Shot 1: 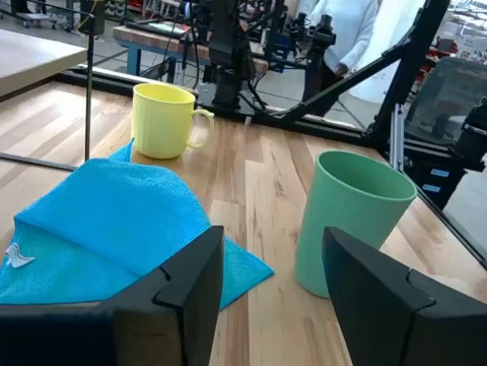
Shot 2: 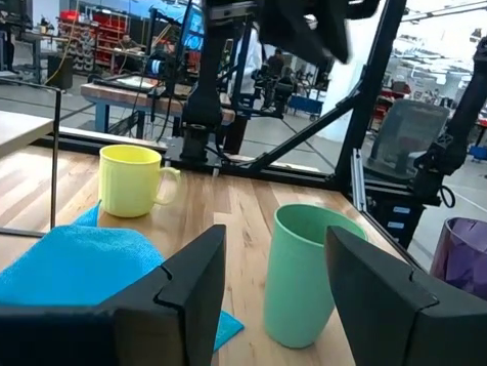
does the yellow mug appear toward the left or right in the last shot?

left

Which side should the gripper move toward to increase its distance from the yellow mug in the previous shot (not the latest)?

right

